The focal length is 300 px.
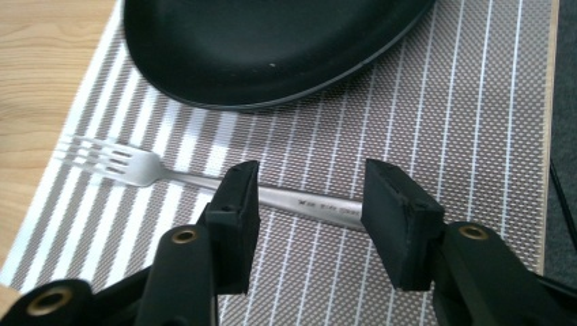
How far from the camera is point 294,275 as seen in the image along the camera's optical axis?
144mm

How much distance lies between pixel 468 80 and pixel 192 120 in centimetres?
15.8

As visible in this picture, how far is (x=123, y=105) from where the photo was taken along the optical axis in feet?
0.704

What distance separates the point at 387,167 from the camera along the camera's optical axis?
0.094m

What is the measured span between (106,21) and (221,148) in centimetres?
17.6

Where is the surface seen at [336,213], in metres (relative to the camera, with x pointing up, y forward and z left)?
(-0.024, 0.144, -0.024)

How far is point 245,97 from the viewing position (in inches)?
6.12

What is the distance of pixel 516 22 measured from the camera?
144 millimetres

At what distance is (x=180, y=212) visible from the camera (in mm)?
174

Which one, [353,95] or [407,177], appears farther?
[353,95]

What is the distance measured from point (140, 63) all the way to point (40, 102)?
0.136 metres

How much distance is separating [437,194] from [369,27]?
0.307 feet

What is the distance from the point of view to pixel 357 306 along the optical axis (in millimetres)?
132

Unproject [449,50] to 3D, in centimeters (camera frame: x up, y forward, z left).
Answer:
(5.8, 15.1, -8.3)

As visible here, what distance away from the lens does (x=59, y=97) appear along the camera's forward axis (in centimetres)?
24.1

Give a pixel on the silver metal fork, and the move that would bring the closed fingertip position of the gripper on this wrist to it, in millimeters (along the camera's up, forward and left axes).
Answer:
(204, 179), offset (-1, 61, 58)

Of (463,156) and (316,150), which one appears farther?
(316,150)

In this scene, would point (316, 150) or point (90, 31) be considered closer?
point (316, 150)
